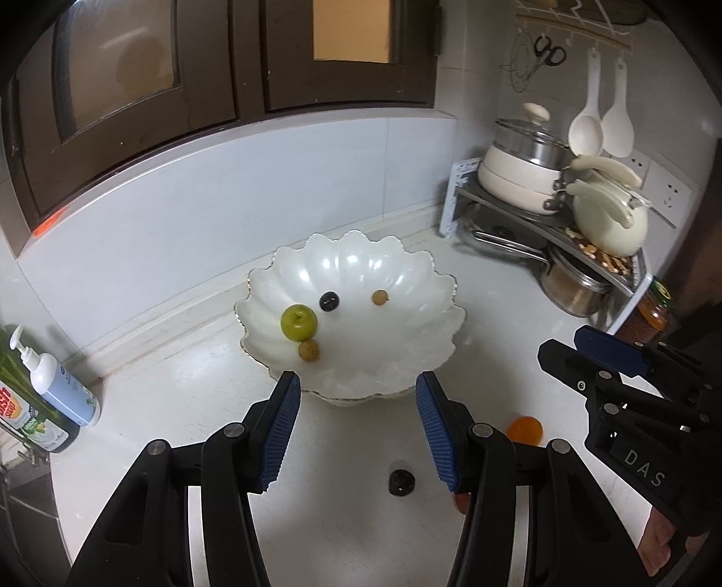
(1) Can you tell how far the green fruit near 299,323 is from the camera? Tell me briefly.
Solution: It's roughly 33.5 cm from the lens.
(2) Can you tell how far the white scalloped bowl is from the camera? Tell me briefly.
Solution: It's roughly 36.0 cm from the lens.
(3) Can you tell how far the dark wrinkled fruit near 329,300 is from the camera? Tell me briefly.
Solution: It's roughly 38.8 cm from the lens.
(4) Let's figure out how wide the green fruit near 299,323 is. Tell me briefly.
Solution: It measures about 4.6 cm.
